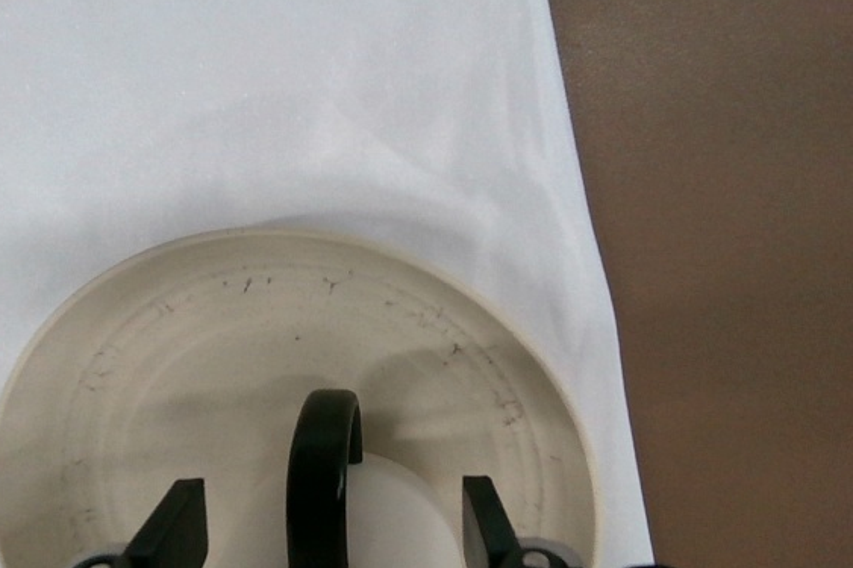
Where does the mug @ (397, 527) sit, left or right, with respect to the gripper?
Right
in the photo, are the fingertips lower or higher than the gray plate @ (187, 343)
Lower
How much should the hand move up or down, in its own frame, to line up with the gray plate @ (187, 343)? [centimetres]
3.1cm up
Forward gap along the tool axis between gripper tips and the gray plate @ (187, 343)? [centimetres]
6.2cm
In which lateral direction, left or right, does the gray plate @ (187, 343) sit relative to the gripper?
Left
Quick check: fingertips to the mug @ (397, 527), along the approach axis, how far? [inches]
0.6in
